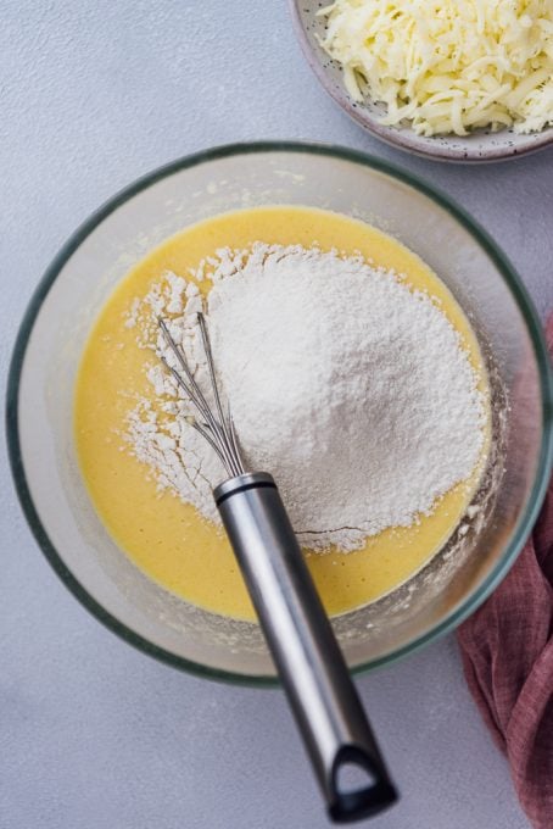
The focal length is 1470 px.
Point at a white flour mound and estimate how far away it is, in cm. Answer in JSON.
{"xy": [318, 391], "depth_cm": 62.9}
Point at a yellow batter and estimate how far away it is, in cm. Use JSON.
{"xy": [177, 521], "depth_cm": 67.4}
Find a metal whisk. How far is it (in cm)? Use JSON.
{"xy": [290, 610], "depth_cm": 58.2}
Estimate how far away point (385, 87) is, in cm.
71.6
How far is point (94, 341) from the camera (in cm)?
68.2
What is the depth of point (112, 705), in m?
0.731
